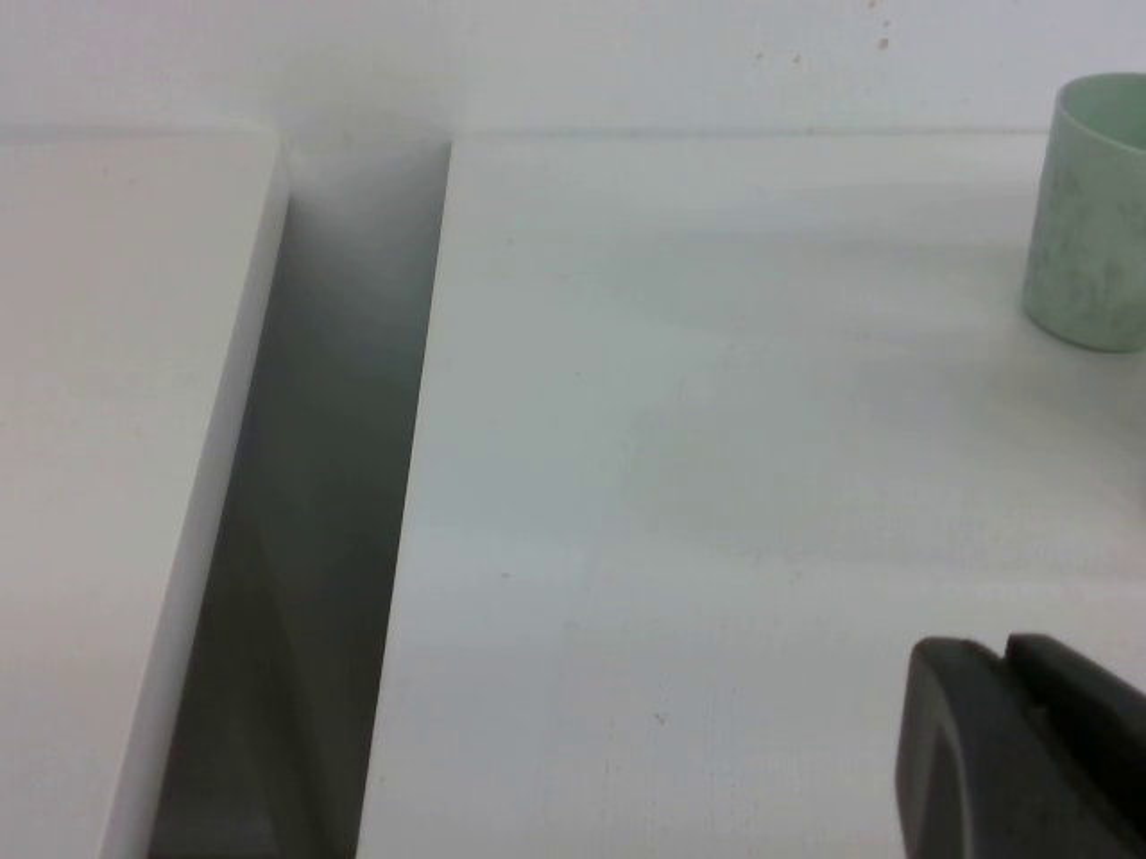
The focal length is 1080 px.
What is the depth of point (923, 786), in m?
0.106
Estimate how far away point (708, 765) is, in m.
0.289
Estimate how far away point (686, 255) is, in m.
0.491
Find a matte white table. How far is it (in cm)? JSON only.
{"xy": [717, 539], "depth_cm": 35.2}
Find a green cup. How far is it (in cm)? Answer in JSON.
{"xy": [1093, 213], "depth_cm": 39.6}
